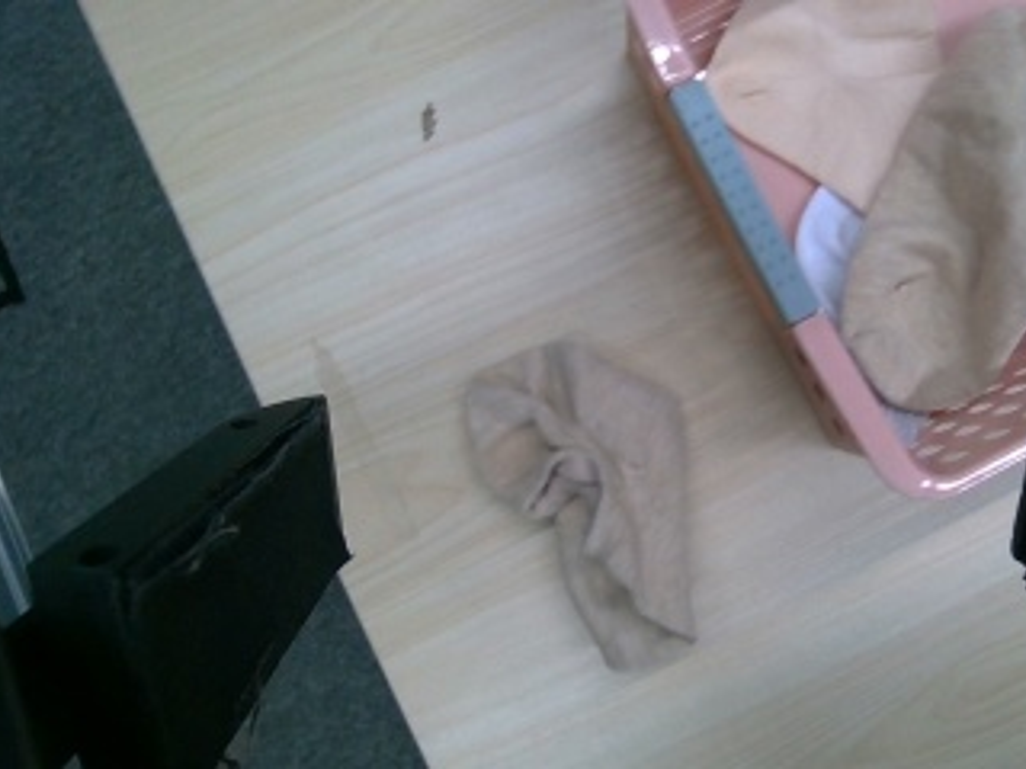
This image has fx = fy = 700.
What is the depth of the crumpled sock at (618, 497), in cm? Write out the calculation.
Real size ≈ 12.3 cm
Endpoints: (518, 355), (691, 601)
Apparent size = √((691 - 518)² + (601 - 355)²) = 301 px
Distance = focal length × real size / apparent size = 700 × 12.3 / 301 = 28.6 cm
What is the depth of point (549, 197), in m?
0.292
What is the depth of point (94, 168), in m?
0.935
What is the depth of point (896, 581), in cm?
28.9
